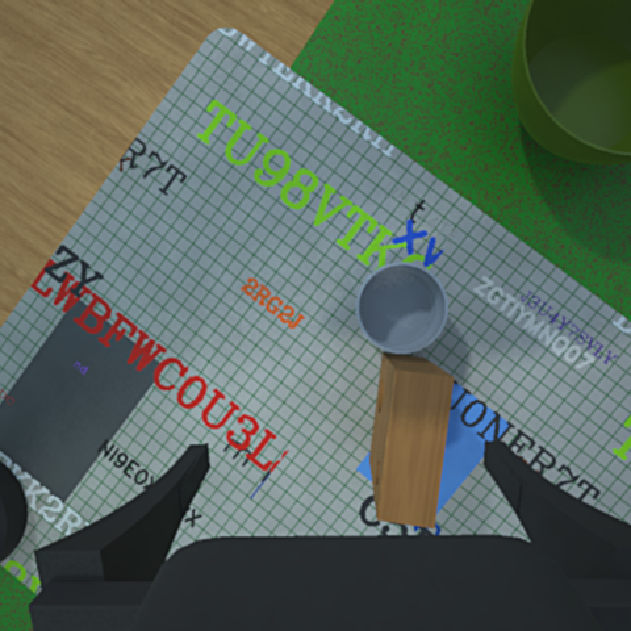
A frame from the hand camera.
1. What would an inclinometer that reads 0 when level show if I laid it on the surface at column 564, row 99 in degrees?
0 deg.
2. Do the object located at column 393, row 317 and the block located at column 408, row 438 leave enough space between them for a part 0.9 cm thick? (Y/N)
N.
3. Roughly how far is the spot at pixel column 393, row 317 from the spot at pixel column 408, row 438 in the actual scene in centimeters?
8.9 cm.
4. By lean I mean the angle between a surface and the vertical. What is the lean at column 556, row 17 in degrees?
31 deg.
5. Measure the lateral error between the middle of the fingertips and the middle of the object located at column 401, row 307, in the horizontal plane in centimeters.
6.3 cm.
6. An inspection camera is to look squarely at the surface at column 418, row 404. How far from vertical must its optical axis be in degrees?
0 deg.
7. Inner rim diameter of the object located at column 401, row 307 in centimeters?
5.1 cm.
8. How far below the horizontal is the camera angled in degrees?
85 deg.
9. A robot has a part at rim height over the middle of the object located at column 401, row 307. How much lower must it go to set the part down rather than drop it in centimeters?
3.1 cm.
